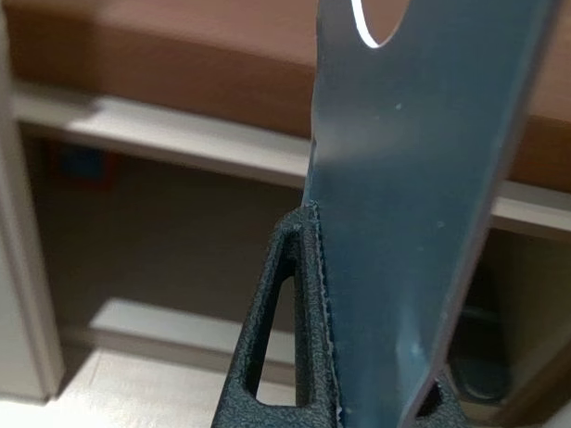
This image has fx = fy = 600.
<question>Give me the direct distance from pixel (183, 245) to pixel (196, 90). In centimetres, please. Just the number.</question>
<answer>39.0</answer>
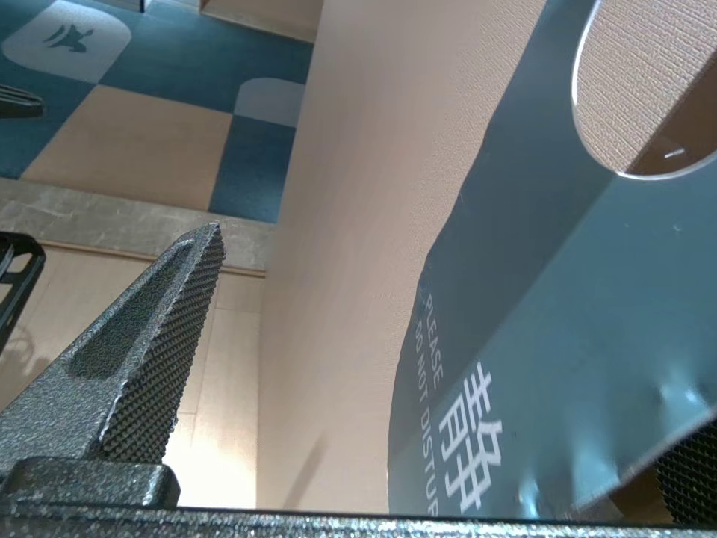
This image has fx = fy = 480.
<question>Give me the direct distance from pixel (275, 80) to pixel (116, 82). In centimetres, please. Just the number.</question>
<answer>66.8</answer>
